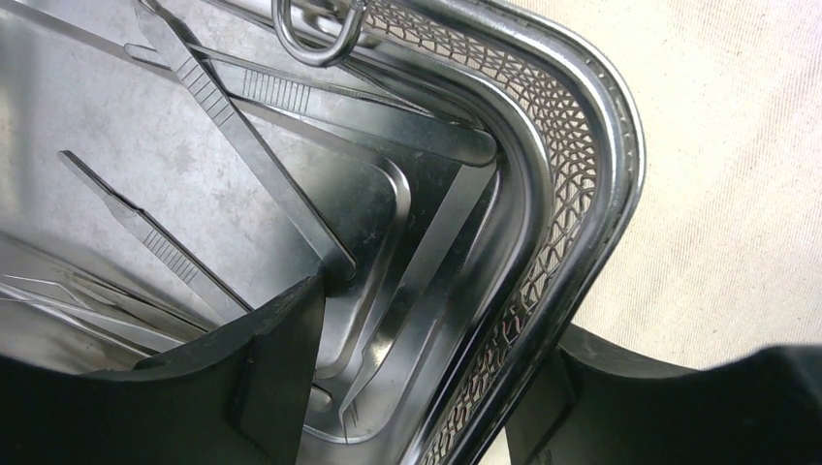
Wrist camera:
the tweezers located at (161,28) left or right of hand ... Left
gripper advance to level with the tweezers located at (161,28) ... 6 centimetres
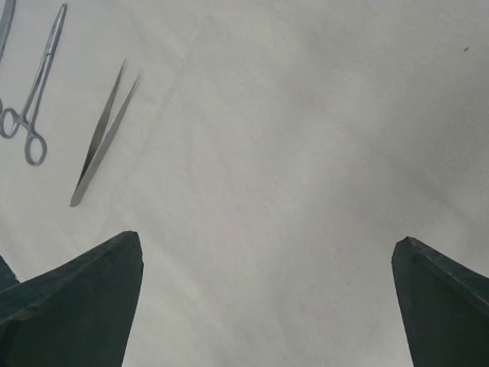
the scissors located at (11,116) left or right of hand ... Left
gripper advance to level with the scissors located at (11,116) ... 24 centimetres
